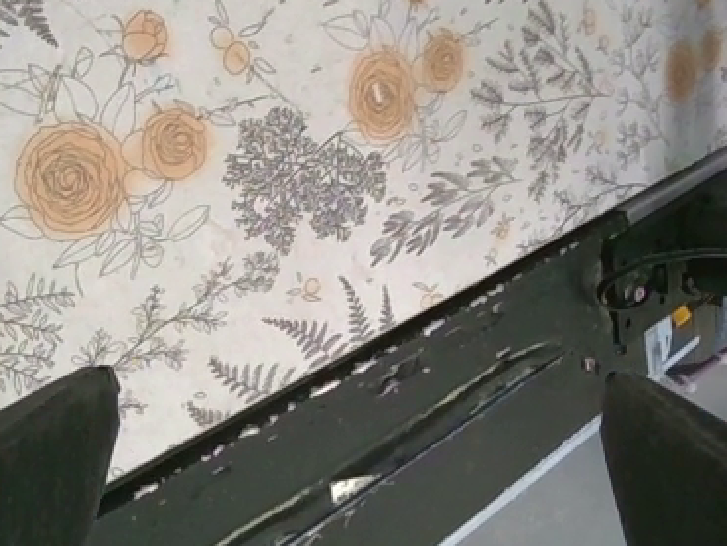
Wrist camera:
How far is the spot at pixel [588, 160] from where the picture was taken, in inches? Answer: about 19.3 in
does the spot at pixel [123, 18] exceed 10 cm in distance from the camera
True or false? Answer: true
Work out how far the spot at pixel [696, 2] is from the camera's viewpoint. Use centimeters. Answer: about 54.4 cm
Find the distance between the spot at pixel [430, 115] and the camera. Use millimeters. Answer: about 402 mm
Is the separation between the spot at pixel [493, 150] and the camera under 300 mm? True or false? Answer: false
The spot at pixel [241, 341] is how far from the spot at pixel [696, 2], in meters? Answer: about 0.387 m
